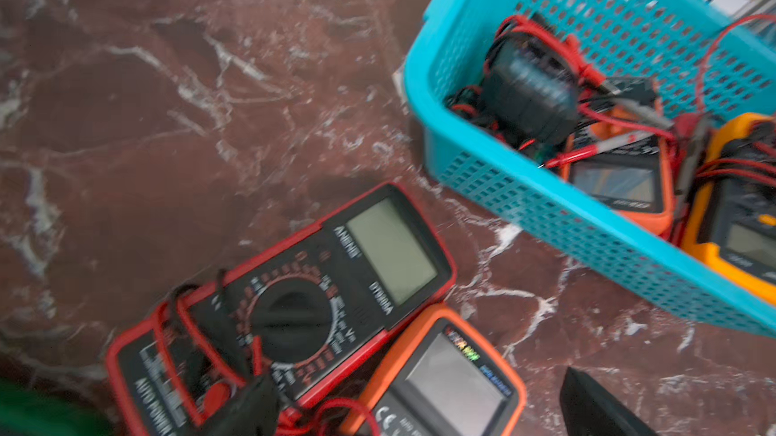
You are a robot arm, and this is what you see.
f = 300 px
Input: Next target the orange multimeter at (450, 393): what gripper-frame move gets the fingertips there?
1: 18 millimetres to the right, 77 millimetres up, 49 millimetres forward
2: 18 millimetres to the right, 77 millimetres down, 49 millimetres forward
Output: 2
Input: do i go right to grab the red-edged multimeter at (317, 292)?
1: Yes
2: No
Output: 2
Input: What's the spacing between the jaw tips and the yellow multimeter at (757, 238)?
1: 172 millimetres
2: 275 millimetres
3: 108 millimetres
4: 439 millimetres
Output: 2
